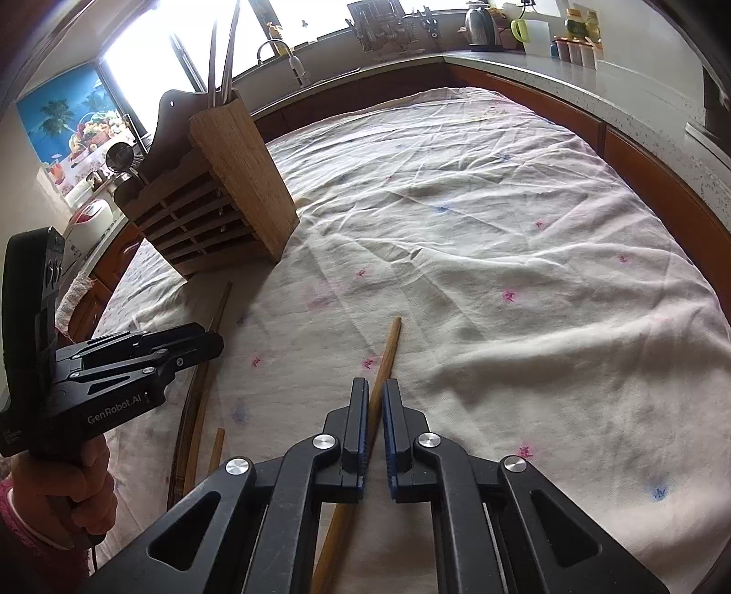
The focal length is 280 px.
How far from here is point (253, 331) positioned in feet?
0.600

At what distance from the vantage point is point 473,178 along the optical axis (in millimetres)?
206

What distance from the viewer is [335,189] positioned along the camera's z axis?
0.864 feet

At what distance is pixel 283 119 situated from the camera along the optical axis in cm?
96.0

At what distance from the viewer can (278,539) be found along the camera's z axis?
0.134 ft

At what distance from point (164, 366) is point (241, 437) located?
59mm

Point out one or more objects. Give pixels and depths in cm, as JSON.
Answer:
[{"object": "light wooden chopstick", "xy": [389, 347], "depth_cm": 14.3}]

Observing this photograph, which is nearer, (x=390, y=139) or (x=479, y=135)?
(x=479, y=135)

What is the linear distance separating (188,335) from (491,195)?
9.93 inches

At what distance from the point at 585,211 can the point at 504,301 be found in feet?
0.359

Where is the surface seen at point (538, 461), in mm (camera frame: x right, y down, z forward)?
(68, 60, 88)

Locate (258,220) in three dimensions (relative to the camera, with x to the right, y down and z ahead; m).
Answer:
(-0.088, -0.073, 0.198)

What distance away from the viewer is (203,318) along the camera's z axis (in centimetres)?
21.2

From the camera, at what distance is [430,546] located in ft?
0.268

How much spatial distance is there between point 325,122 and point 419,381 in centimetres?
48.2

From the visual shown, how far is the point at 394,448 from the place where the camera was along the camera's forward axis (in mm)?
76

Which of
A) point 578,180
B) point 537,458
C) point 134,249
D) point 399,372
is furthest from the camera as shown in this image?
point 134,249

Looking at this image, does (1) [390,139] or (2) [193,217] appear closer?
(2) [193,217]
